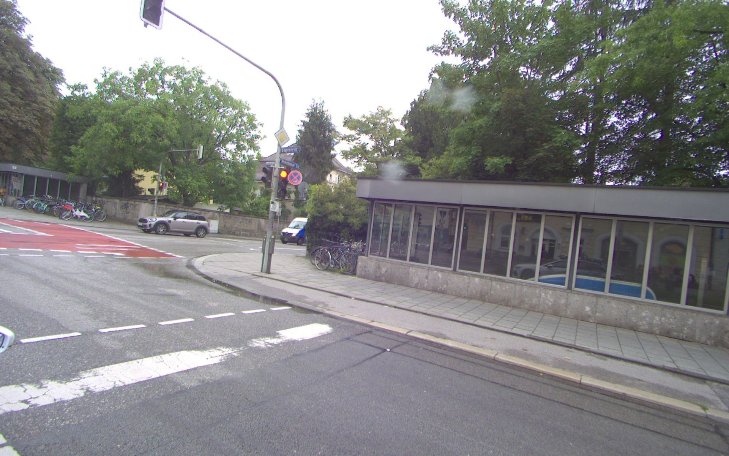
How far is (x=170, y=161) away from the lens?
3156cm

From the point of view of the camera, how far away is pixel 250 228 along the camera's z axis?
35347 mm

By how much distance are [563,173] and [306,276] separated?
889 cm

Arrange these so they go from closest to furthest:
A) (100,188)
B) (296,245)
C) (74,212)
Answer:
(74,212) → (296,245) → (100,188)

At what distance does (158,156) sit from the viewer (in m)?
27.7

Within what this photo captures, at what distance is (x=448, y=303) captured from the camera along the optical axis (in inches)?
360

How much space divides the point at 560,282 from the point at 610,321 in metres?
1.33

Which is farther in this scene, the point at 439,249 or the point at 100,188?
the point at 100,188

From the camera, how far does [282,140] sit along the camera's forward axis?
11.0 metres

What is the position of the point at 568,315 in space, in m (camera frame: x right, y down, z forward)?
(4.82, 1.77, 8.90)

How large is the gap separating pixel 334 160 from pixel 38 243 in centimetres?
4772

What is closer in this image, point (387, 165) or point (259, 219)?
point (387, 165)

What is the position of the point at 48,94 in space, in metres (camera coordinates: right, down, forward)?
(-32.35, -14.06, 38.12)

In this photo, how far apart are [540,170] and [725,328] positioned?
5917mm

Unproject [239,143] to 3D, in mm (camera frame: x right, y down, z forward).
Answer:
(-11295, -8114, 33510)

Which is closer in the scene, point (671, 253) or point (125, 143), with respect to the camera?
point (671, 253)

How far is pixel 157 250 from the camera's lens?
13.7 metres

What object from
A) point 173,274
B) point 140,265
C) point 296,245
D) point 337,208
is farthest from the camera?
point 296,245

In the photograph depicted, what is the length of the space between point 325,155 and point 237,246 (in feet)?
97.3

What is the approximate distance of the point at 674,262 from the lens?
435 inches

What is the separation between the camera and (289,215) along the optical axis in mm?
51736

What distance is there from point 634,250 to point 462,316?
24.1 feet

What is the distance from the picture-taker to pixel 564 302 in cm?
897
